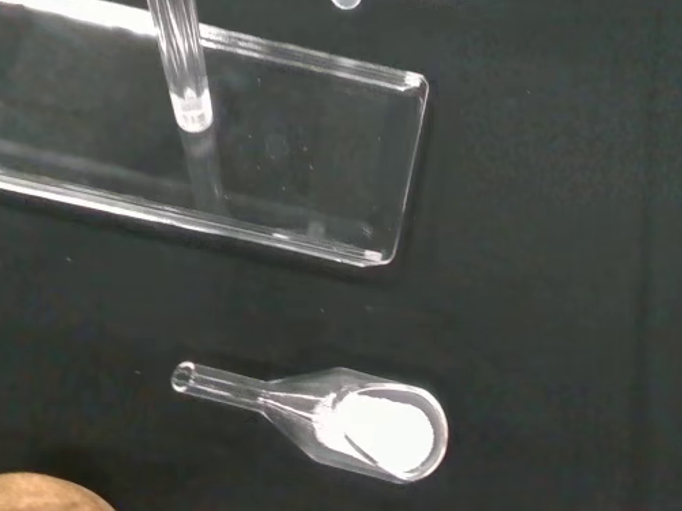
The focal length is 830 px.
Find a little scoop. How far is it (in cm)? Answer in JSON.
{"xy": [362, 423], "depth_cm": 31.2}
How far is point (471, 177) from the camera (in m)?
0.377
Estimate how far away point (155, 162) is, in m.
0.361
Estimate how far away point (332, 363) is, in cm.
33.7
